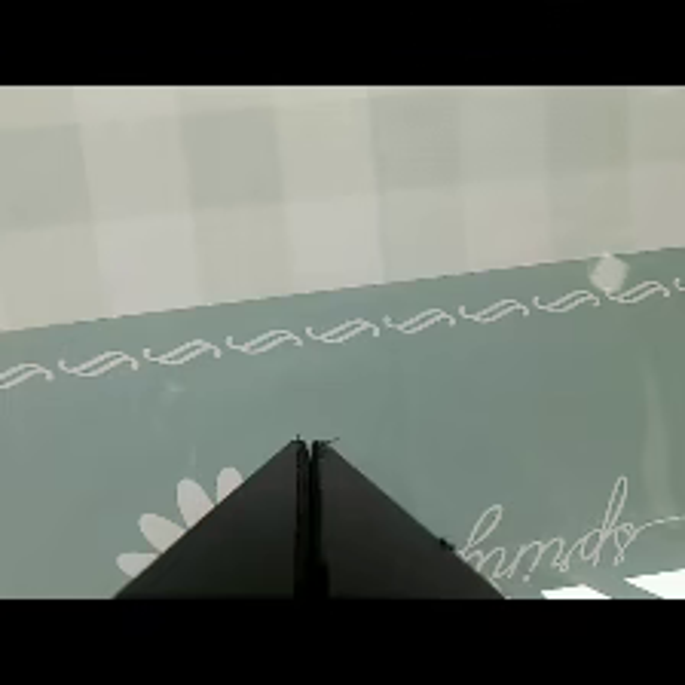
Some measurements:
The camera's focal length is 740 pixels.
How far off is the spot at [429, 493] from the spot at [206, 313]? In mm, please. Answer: 129 mm
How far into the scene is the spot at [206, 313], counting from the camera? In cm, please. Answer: 30.7 cm
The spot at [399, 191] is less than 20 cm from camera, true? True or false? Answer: false
